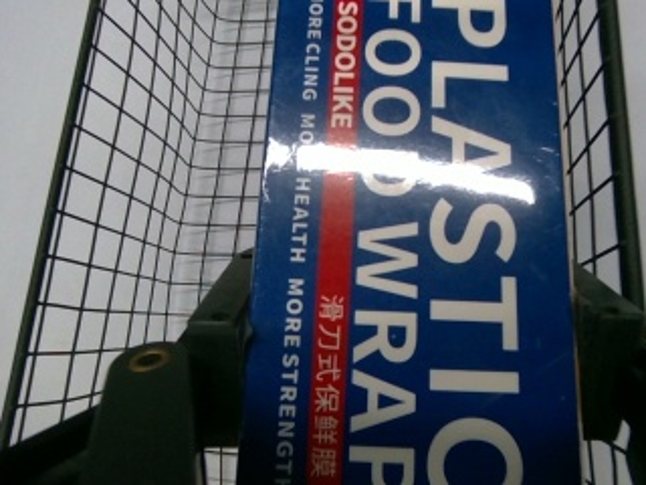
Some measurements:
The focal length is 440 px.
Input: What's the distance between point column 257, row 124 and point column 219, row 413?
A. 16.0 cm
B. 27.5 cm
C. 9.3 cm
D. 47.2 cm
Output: A
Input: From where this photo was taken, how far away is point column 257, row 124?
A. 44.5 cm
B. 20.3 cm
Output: B
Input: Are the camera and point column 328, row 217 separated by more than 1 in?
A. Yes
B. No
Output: A
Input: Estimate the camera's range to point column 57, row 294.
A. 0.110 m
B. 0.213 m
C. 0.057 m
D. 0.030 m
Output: B
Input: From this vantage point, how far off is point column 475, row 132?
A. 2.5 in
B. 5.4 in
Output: A
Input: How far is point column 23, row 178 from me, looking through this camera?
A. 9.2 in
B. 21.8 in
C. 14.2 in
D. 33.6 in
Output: A
